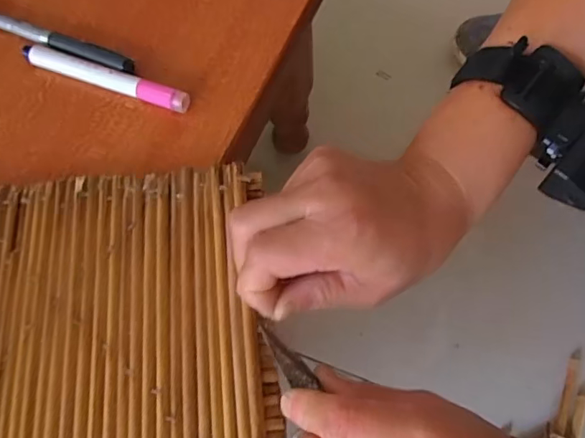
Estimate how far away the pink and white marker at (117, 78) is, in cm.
31.5
